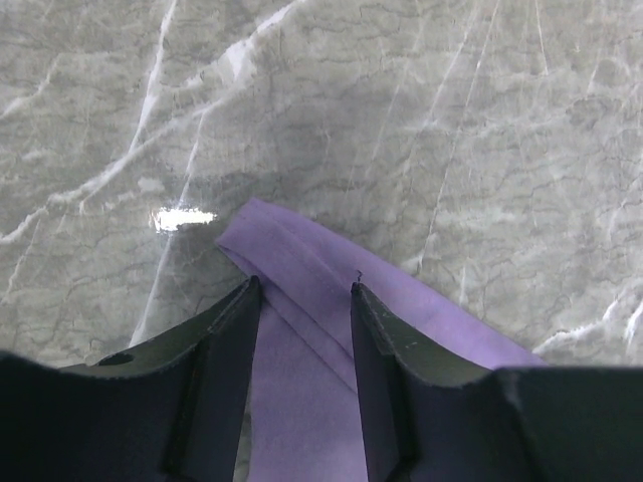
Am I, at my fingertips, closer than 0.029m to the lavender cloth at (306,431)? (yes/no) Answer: no
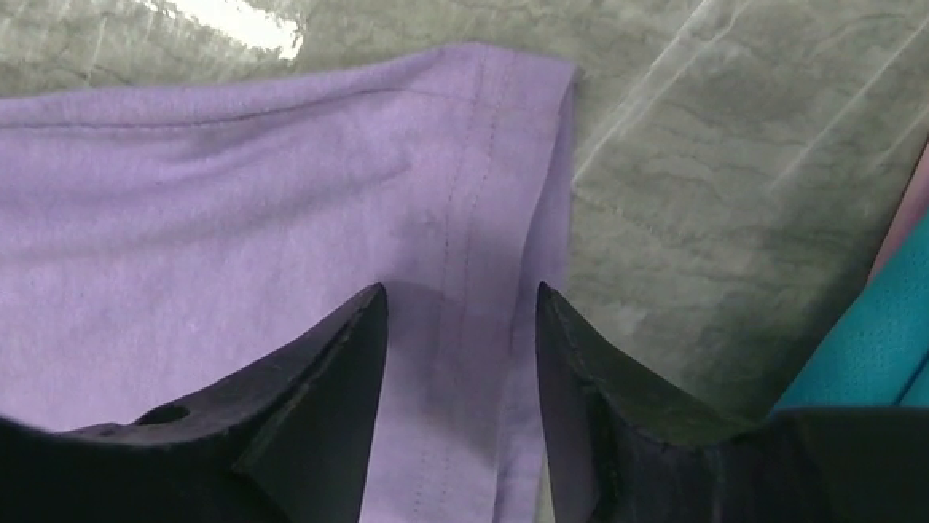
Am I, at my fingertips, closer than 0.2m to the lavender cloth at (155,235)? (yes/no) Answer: yes
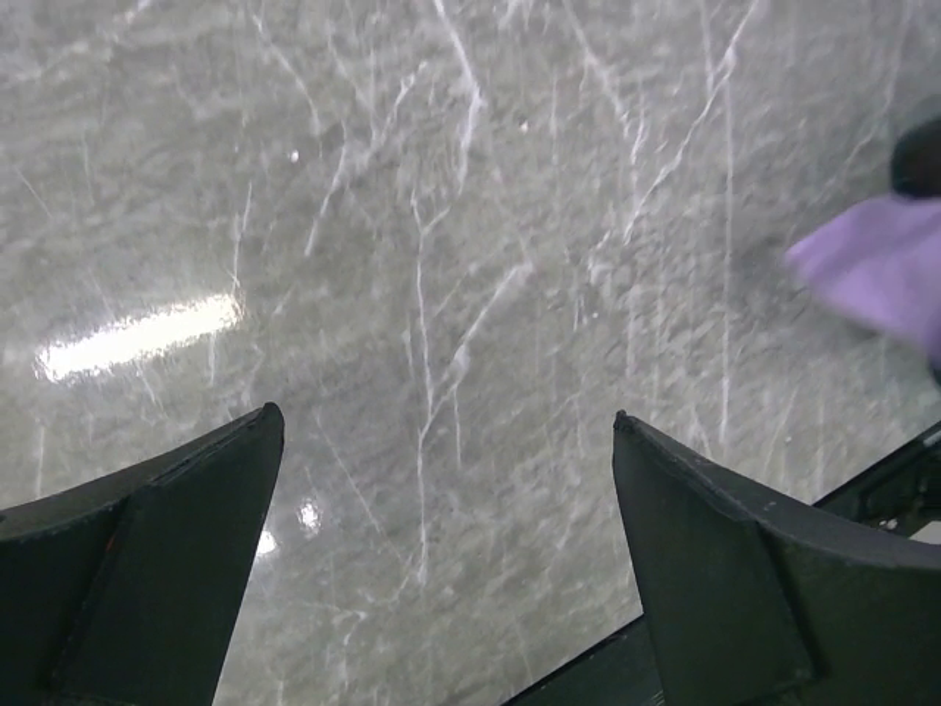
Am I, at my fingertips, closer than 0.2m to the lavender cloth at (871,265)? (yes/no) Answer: no
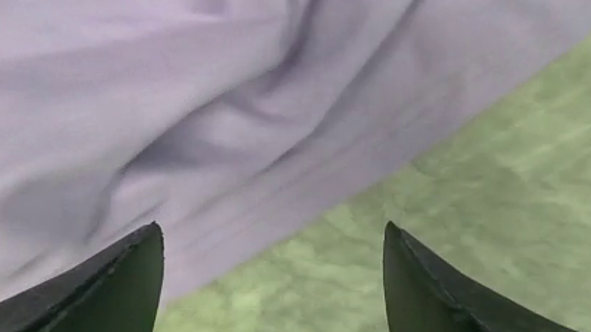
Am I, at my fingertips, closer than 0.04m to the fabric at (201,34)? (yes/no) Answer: no
